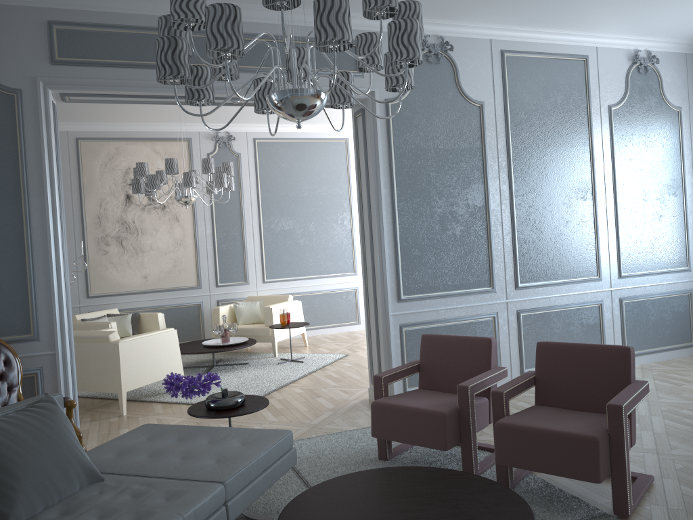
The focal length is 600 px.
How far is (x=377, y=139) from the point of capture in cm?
422

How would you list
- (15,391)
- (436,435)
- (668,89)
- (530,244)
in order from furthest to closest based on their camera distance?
(668,89) → (530,244) → (15,391) → (436,435)

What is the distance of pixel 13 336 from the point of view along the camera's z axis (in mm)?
3400

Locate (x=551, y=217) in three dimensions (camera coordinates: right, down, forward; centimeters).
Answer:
(162, -25, 475)

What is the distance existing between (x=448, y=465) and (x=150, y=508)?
1651 mm

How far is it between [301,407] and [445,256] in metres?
1.53

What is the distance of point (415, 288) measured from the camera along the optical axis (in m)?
4.31

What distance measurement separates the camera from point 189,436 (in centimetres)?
269

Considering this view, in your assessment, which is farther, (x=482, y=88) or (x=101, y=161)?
(x=101, y=161)

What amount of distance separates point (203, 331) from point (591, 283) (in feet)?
14.9

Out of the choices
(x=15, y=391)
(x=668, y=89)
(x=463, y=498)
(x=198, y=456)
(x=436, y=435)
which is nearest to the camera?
(x=463, y=498)

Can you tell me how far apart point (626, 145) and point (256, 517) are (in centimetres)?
418

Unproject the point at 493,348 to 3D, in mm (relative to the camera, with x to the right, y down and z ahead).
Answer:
(786, 530, 3220)

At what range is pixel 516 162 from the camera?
463cm

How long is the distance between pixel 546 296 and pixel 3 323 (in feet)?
12.3

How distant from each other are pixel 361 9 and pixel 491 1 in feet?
2.89

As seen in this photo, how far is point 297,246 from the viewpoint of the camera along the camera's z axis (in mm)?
7783

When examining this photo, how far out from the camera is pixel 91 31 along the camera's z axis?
3573 mm

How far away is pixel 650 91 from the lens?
5.13 meters

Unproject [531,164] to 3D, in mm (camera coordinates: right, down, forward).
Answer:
(1444, -660, 4683)

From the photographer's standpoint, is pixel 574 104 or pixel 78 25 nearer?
pixel 78 25

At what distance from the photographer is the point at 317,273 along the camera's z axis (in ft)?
25.8

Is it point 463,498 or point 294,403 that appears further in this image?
point 294,403
